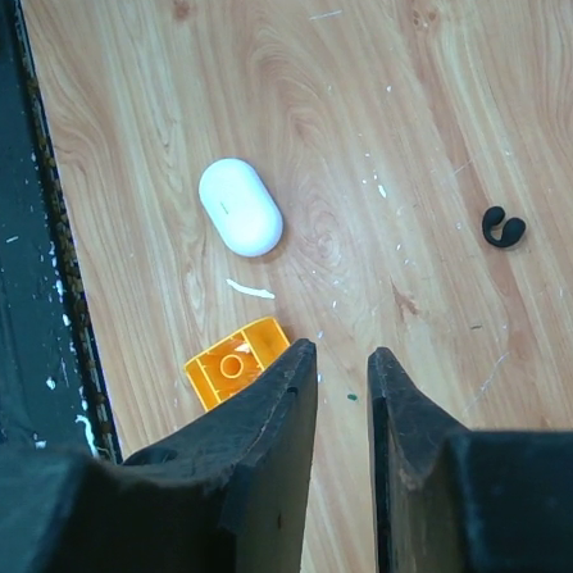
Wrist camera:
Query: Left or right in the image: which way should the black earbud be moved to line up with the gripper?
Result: left
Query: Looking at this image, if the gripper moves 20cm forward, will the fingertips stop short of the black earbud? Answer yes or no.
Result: no
